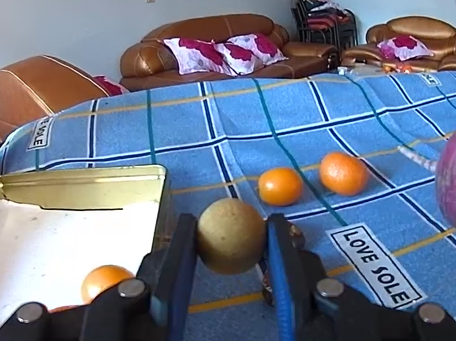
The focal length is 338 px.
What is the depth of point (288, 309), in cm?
7.3
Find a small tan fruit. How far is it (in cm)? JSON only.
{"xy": [230, 244], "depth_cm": 10.5}
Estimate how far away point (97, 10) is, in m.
2.417
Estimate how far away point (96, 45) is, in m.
2.482
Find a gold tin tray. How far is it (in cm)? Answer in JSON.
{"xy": [76, 187], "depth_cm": 28.7}
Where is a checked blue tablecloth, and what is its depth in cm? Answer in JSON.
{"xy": [241, 121], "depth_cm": 43.6}
